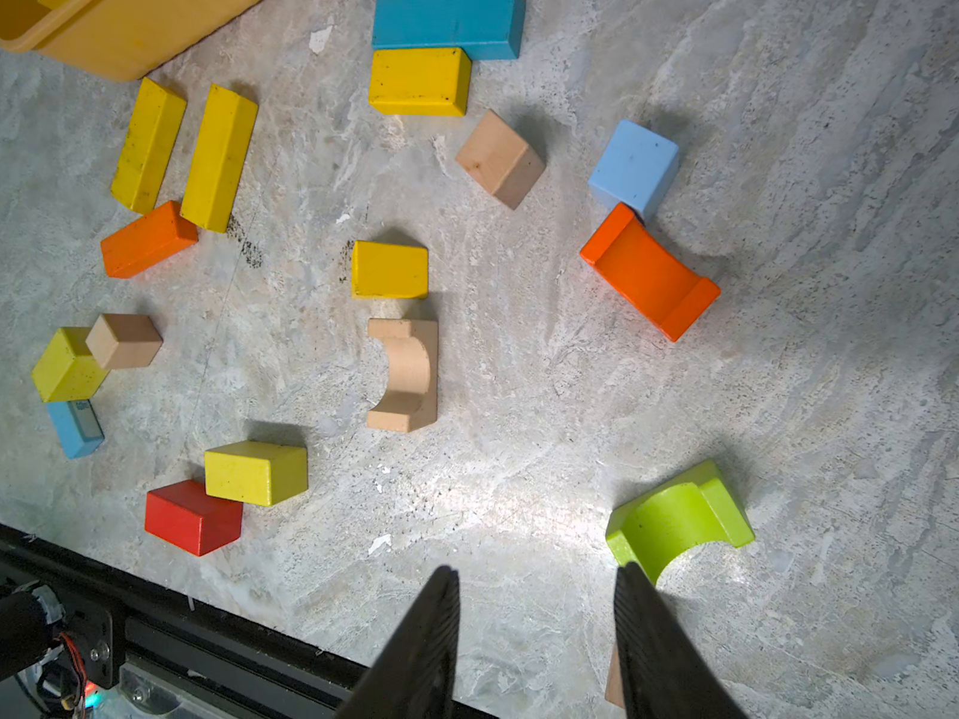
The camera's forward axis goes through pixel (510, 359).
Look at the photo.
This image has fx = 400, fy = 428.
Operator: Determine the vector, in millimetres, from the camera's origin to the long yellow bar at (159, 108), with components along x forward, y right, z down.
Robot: [296, -268, -169]
